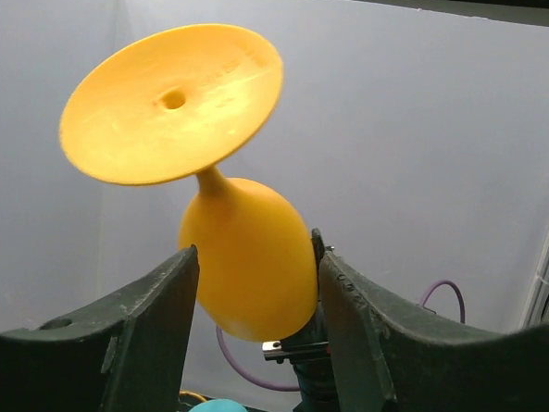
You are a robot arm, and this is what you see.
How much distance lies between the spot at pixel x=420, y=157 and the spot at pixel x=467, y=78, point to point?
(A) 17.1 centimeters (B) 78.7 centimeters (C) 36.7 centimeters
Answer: (A) 17.1 centimeters
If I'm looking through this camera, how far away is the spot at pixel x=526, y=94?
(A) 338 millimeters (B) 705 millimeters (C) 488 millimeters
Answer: (B) 705 millimeters
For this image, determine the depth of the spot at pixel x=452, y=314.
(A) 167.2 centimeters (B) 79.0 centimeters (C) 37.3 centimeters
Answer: (B) 79.0 centimeters
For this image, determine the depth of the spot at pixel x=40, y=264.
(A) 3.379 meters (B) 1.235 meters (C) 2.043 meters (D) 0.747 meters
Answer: (D) 0.747 meters
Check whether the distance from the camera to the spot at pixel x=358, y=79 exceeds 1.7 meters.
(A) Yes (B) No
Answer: (B) No
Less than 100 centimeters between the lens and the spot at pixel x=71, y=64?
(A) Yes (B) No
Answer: (A) Yes
